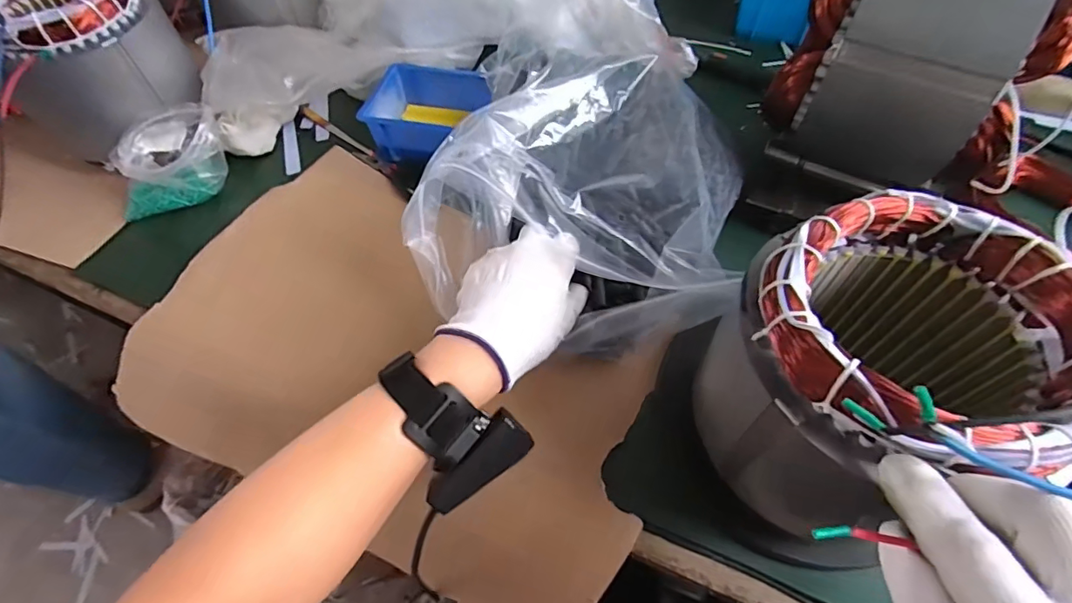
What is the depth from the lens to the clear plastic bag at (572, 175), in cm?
41.4
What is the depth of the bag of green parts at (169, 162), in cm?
50.0
